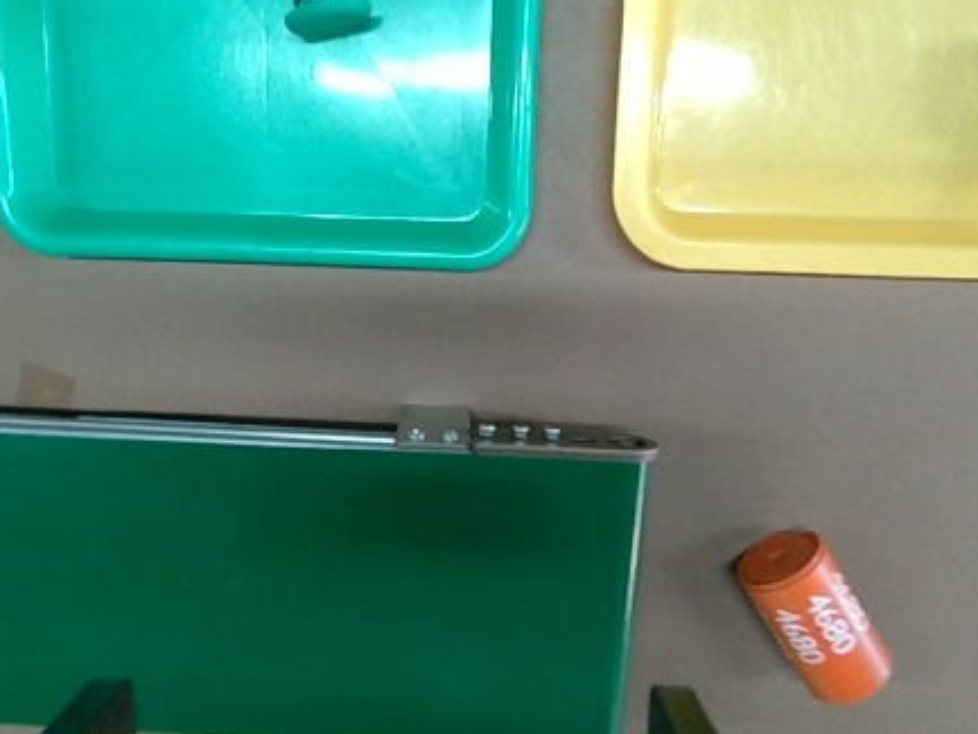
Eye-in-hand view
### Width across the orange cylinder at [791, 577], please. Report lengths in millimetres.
Approx. 43 mm.

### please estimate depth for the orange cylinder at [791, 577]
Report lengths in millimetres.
Approx. 424 mm.

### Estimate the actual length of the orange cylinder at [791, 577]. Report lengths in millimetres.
Approx. 92 mm.

